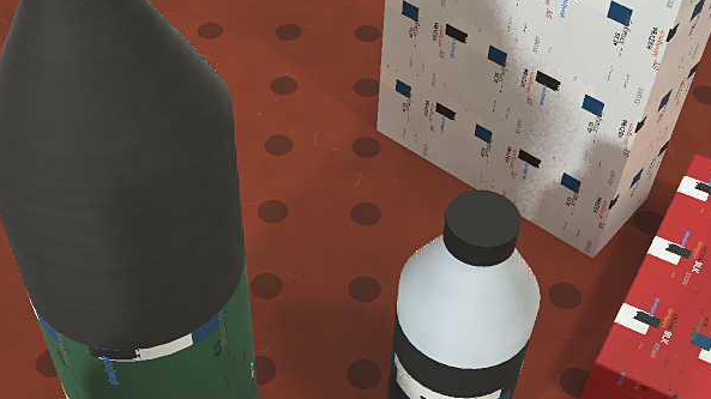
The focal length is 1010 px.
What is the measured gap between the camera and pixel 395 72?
0.621 metres

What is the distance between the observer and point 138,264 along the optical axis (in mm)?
333

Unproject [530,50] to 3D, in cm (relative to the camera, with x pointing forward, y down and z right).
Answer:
(53.9, -7.8, 9.1)

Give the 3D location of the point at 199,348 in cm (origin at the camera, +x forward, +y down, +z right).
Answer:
(38.6, 5.8, -6.0)

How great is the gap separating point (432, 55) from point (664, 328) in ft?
0.651

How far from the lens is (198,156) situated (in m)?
0.323

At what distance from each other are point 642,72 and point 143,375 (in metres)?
0.280

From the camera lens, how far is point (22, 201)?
314 millimetres

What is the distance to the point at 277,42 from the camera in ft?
2.379

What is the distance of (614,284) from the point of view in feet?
1.939

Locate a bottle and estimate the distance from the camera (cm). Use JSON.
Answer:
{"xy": [126, 225], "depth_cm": 31.8}

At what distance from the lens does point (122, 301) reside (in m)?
0.346

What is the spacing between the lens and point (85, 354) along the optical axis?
14.79 inches
